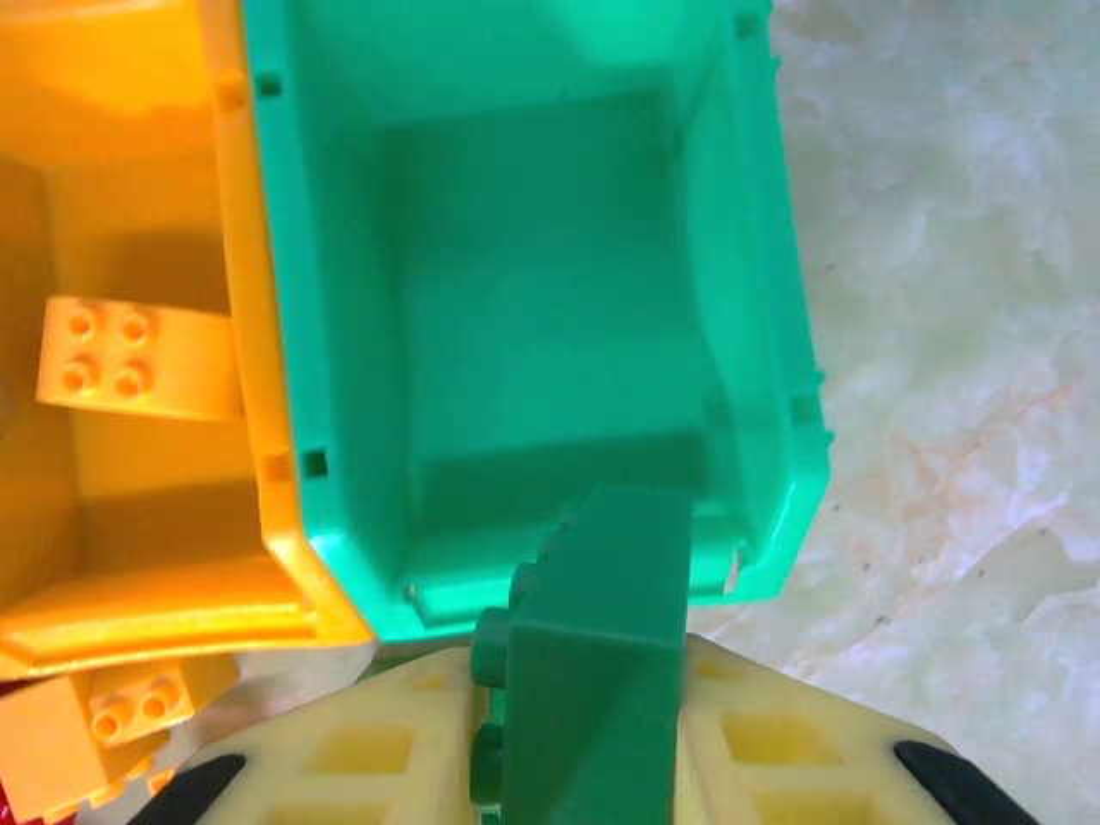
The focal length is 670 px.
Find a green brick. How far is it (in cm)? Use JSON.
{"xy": [593, 638], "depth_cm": 6.8}
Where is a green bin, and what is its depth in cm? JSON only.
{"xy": [550, 293], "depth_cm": 22.9}
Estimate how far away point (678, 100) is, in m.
0.207
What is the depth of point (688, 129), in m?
0.198
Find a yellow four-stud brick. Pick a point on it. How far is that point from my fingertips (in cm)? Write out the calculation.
Where the fingertips would meet: pixel (567, 675), depth ~ 9.3 cm
Yellow four-stud brick: pixel (121, 360), depth ~ 19.4 cm
Ahead = object depth - fingertip depth = 19.4 - 9.3 = 10.1 cm
Right of the fingertips ~ -12.8 cm
Down from the fingertips ~ -5.2 cm
Total distance = sqrt(ahead**2 + right**2 + down**2) = sqrt(10.1**2 + (-12.8)**2 + (-5.2)**2) = 17.1 cm
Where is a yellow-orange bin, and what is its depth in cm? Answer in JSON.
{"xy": [103, 499], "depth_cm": 23.3}
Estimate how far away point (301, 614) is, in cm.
19.1
